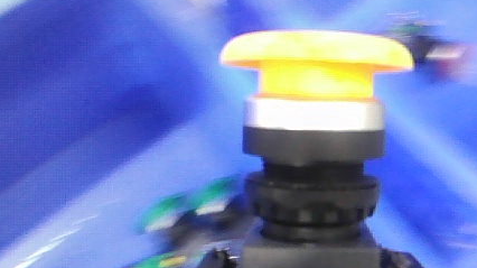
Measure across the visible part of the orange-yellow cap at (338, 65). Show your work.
Physical size: about 3.8 cm
Opposite edges: (221, 62), (411, 68)
Apparent size = sqrt((411 - 221)^2 + (68 - 62)^2) = 190 px
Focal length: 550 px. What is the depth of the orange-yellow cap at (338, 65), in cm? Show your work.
Depth = focal length * physical size / apparent size = 550 * 3.8 / 190 = 11.0 cm
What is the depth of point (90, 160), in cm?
46.9
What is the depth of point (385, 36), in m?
0.530
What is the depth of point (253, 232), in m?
0.116
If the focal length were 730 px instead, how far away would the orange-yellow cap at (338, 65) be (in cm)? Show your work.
Depth = focal length * physical size / apparent size = 730 * 3.8 / 190 = 14.6 cm
